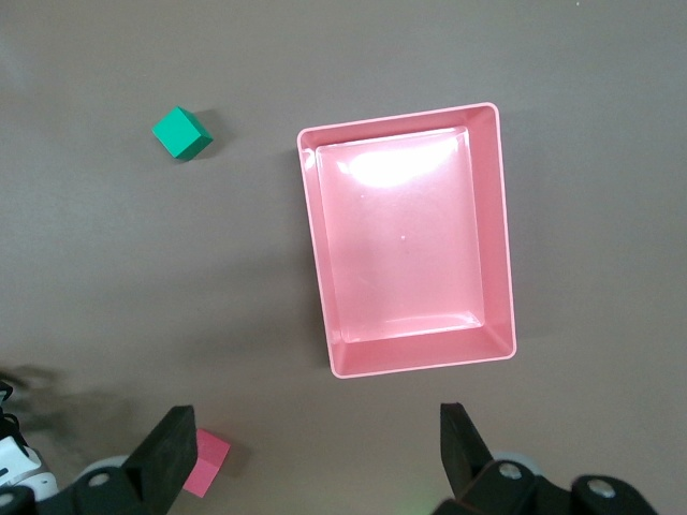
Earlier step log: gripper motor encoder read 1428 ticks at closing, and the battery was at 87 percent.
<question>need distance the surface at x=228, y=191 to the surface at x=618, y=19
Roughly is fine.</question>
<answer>59 centimetres</answer>
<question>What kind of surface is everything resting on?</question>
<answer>A plain, smooth grey surface</answer>
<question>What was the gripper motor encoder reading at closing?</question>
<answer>1428 ticks</answer>
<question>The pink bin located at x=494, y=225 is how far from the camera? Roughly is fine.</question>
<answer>54 centimetres</answer>
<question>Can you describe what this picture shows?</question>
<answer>A view from above shows an empty pink tray on a grey surface, with a green block to its upper left, a pink block near the bottom, and dark gripper fingers at the lower edge.</answer>
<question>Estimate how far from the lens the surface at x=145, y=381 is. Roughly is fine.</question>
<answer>66 centimetres</answer>
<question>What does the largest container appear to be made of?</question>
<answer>It looks like it is made of shiny plastic.</answer>
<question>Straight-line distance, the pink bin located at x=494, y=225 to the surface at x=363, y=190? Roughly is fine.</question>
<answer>19 centimetres</answer>
